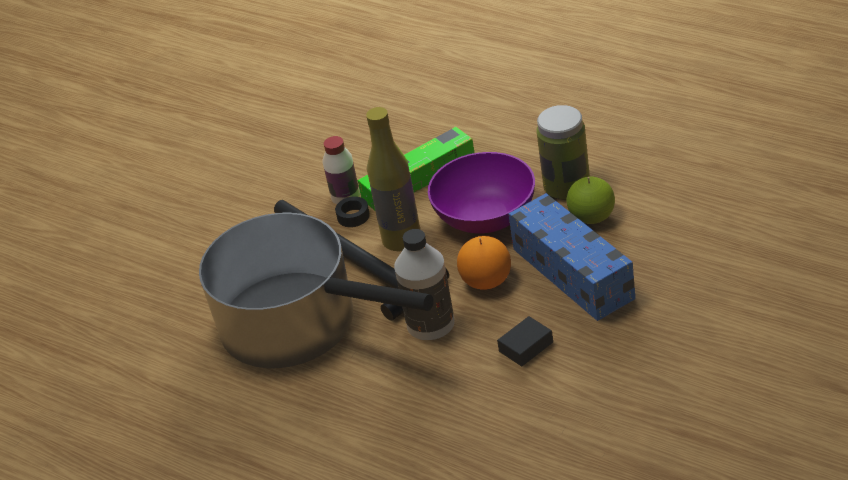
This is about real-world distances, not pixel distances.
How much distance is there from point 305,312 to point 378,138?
273 millimetres

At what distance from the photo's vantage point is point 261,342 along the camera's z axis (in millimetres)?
2269

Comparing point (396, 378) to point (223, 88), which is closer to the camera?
point (396, 378)

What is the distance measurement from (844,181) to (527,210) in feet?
1.544

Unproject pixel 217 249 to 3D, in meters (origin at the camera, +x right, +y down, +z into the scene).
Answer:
(-0.292, 0.013, 2.354)

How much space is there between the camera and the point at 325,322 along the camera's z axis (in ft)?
7.486

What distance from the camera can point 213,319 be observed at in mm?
2333

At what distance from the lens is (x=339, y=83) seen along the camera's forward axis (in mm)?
2798

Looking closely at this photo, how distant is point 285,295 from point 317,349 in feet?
0.460

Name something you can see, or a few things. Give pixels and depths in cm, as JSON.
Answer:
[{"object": "bottle", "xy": [390, 183], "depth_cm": 236.7}]

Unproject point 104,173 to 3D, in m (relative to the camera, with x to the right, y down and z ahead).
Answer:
(-0.518, -0.108, 2.700)

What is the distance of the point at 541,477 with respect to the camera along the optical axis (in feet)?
6.841

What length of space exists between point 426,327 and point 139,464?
1.399ft

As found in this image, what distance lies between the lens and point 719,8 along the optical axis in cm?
280.5

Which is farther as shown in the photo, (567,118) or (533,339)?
(567,118)

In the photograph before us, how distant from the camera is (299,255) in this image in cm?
241.7

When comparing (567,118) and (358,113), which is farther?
(358,113)

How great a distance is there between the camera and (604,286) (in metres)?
2.251
